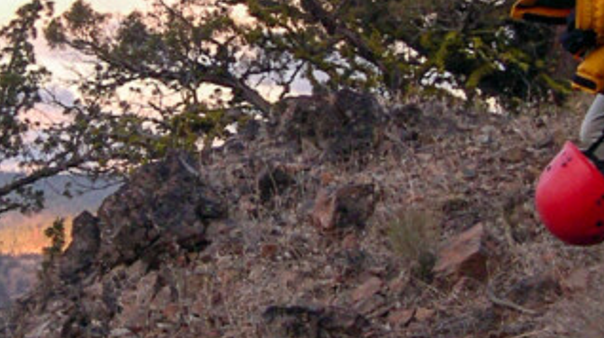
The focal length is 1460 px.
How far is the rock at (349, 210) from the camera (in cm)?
848.4
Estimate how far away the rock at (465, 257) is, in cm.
713.3
